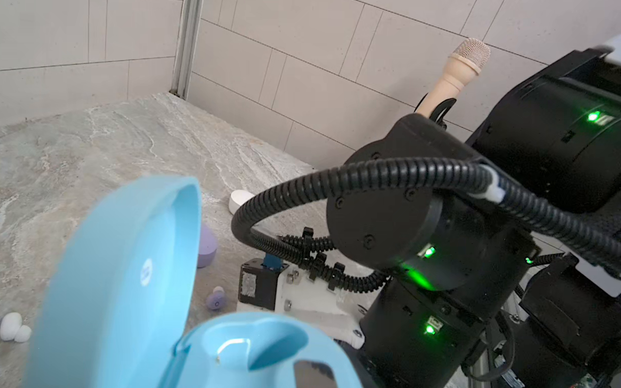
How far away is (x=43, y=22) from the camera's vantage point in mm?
477

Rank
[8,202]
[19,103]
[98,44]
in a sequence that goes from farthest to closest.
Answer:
1. [98,44]
2. [19,103]
3. [8,202]

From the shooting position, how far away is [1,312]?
271 mm

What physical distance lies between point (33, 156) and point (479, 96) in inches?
28.96

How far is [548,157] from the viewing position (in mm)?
189

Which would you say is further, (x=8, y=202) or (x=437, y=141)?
(x=8, y=202)

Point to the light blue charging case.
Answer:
(255, 381)

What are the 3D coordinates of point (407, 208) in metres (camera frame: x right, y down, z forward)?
(0.039, 0.005, 0.151)

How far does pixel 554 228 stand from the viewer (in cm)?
16.2

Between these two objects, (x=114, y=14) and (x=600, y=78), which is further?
(x=114, y=14)

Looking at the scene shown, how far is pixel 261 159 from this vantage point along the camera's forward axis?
666 millimetres

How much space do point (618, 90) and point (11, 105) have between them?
712mm

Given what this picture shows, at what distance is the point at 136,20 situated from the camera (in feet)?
2.091

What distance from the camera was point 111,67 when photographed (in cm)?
63.3

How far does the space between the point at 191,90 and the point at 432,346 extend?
80.9 centimetres

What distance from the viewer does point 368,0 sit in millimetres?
646

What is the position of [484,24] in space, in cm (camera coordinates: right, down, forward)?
(28.7, -26.9, 60.9)

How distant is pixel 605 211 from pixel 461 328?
3.39 inches
